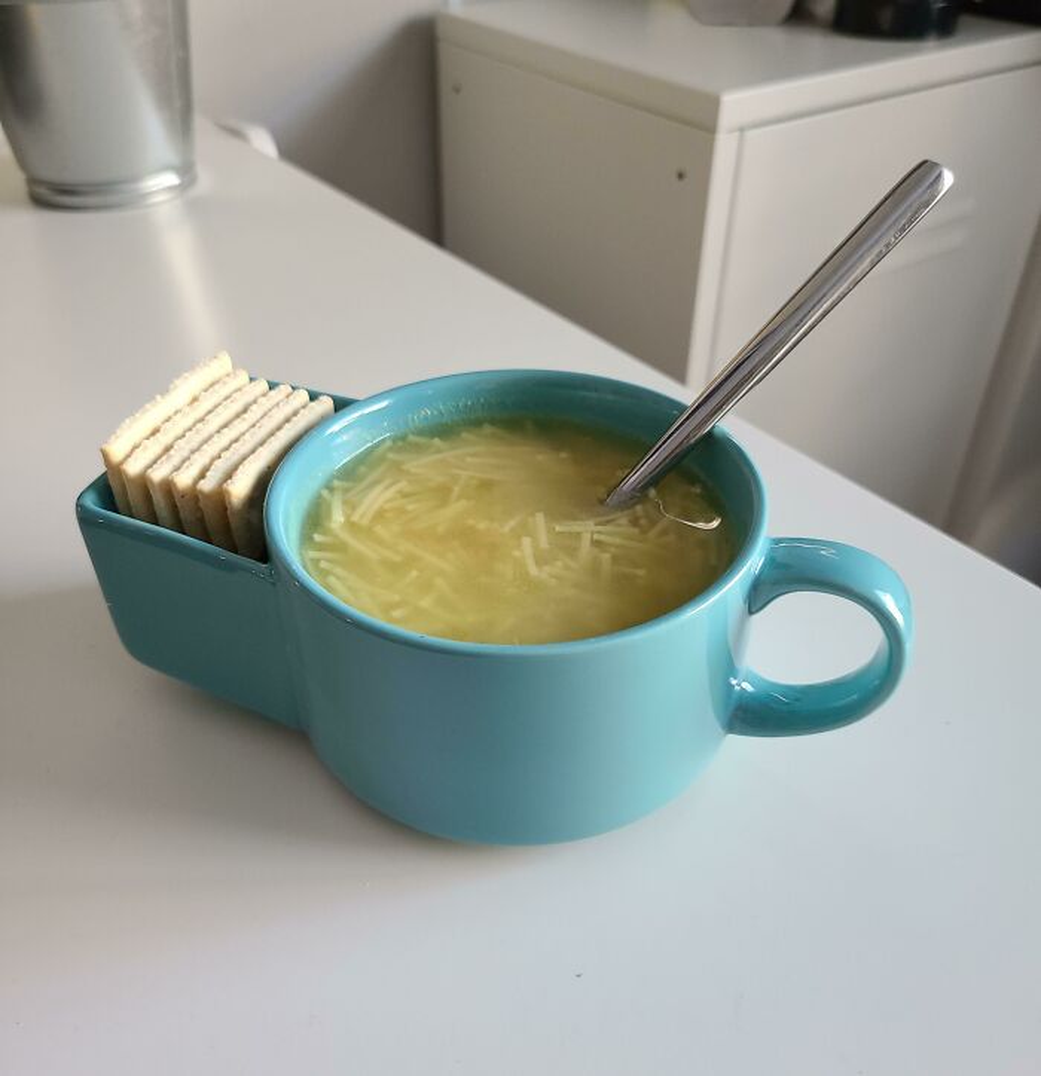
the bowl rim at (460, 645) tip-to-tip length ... 11.2 centimetres
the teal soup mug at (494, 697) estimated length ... 17.9 centimetres
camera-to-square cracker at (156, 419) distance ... 41.8 centimetres
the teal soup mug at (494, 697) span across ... 10.7 centimetres
